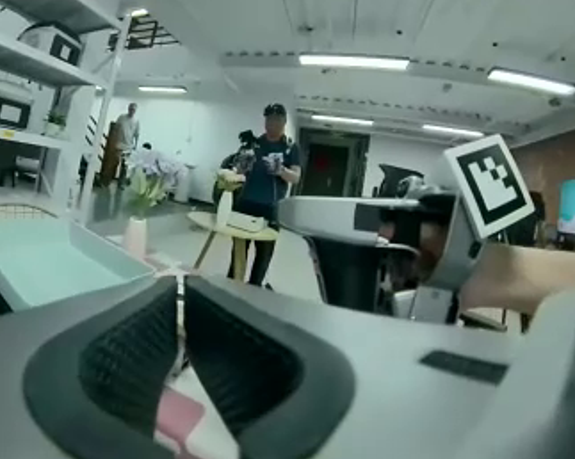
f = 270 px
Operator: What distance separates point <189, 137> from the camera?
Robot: 4.33 m
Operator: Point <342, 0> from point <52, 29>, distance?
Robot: 2.59 m
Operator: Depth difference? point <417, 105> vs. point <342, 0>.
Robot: 2.70 m
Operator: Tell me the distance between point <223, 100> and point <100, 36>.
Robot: 3.04 m
